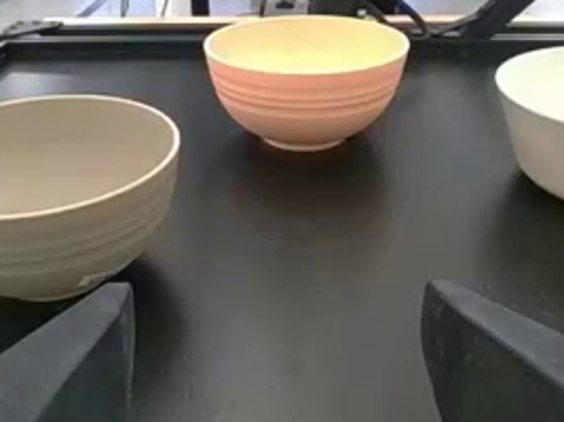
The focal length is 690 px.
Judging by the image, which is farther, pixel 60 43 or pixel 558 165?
pixel 60 43

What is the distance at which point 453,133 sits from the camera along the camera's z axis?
0.551 metres

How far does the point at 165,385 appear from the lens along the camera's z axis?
12.18 inches

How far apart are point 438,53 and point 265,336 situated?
0.487m

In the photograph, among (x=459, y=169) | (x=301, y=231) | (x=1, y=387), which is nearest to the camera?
(x=1, y=387)

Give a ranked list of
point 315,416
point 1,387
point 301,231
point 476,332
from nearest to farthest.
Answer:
point 1,387
point 476,332
point 315,416
point 301,231

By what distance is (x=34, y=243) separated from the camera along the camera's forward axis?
30.0 centimetres

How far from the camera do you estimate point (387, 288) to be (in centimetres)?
37.4

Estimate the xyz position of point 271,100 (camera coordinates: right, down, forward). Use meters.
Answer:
(-0.008, -0.075, 0.462)

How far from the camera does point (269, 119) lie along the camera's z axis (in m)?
0.476

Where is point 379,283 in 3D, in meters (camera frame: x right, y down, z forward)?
(0.052, 0.039, 0.377)

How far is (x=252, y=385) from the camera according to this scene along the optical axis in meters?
0.310

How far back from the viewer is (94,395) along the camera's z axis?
3.20 inches

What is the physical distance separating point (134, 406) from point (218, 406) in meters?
0.037

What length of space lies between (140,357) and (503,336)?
0.862ft

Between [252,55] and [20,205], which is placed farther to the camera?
[252,55]

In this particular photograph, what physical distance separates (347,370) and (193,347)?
74mm

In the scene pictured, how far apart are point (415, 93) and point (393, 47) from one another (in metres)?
0.103

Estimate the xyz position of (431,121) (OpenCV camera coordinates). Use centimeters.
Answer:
(12.2, -7.4, 57.3)

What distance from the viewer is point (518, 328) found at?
0.090m

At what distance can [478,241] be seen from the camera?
16.29 inches

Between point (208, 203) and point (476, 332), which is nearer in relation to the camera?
point (476, 332)
